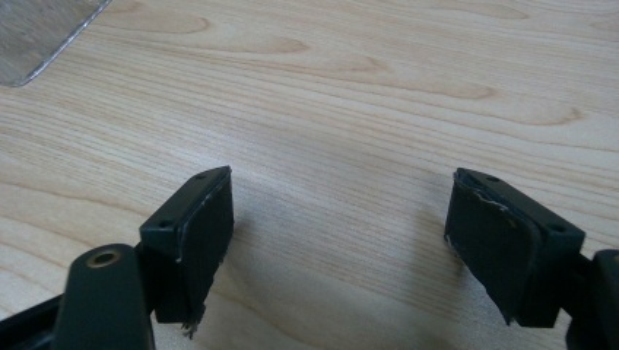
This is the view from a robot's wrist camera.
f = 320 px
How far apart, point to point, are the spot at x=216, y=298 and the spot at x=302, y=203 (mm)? 41
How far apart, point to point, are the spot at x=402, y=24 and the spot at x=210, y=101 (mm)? 100
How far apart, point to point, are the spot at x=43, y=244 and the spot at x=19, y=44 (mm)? 95
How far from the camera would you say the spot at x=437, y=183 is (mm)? 114
